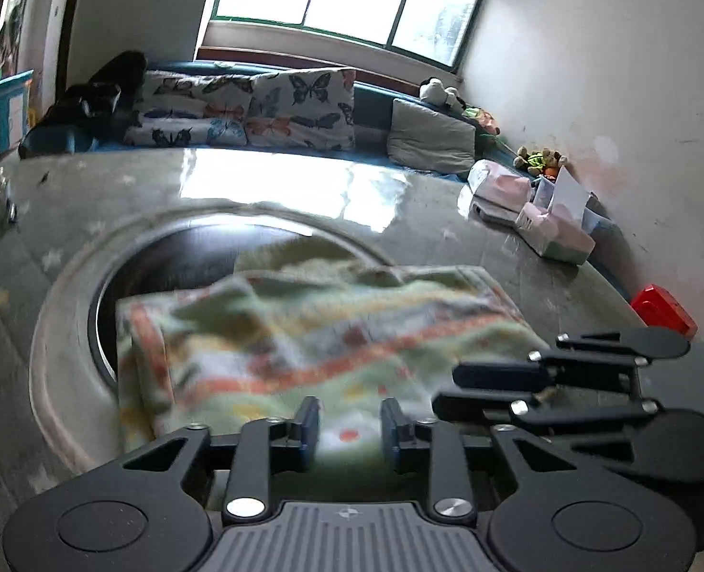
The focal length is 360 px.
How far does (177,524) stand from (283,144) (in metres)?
1.77

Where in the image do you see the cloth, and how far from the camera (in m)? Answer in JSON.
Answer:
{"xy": [319, 337], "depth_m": 0.213}

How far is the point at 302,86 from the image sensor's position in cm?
161.7

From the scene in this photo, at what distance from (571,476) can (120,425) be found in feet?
0.61

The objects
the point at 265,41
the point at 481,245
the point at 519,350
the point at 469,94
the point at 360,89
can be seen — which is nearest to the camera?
the point at 519,350

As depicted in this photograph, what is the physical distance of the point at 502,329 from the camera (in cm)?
26.6

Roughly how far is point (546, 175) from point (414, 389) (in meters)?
2.11

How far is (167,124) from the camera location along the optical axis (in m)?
1.35

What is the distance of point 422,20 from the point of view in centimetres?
227.6

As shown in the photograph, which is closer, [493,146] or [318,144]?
[318,144]

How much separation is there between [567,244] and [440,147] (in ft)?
5.53

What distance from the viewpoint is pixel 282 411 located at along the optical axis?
0.544 ft

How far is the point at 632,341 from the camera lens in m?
0.15

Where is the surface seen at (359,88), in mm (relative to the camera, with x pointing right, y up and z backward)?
(45, 1131, -1798)

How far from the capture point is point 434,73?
2510 mm

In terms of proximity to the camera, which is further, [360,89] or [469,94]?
[469,94]

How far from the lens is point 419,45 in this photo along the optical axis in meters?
2.42

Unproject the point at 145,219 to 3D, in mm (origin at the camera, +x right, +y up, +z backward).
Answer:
(-198, 68, -297)

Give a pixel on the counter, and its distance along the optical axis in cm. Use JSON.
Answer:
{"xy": [300, 184], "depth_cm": 44.1}
